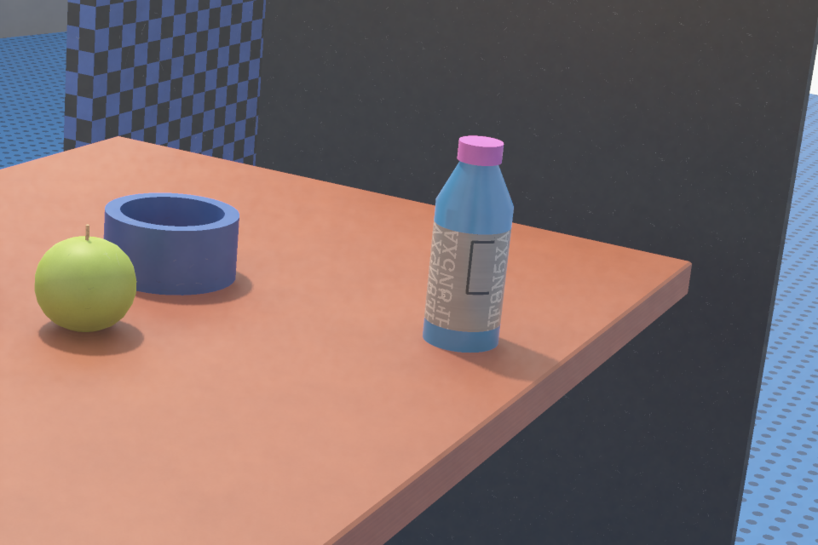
What distance is the bottle at column 469, row 251 from the camera at in feet? No need to be exact. Answer in JSON.
Answer:
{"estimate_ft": 4}
Now determine: point column 242, row 56 or point column 60, row 321, which is farther from the camera? Answer in JSON.
Answer:
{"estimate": "point column 242, row 56"}
Roughly how far is the bottle at column 469, row 251 from point column 513, row 179 in the actual scene in feet? No need to be exact. Answer in JSON.
Answer:
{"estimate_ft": 2}
Point column 345, row 226 or point column 486, row 300: which one is nearer the camera? Answer in JSON.
Answer:
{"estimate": "point column 486, row 300"}
I'm trying to tell which is farther from the camera, point column 126, row 265 or point column 660, row 502. Answer in JSON.
Answer:
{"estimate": "point column 660, row 502"}
Based on this photo, what's the distance between point column 126, row 265 and point column 345, row 226 in feet? No need to be exact. Answer in JSON.
Answer:
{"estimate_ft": 1}
I'd like the distance from the camera to point column 513, row 179. Answer in feet. No need to be exact. Answer in JSON.
Answer:
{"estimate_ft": 6}
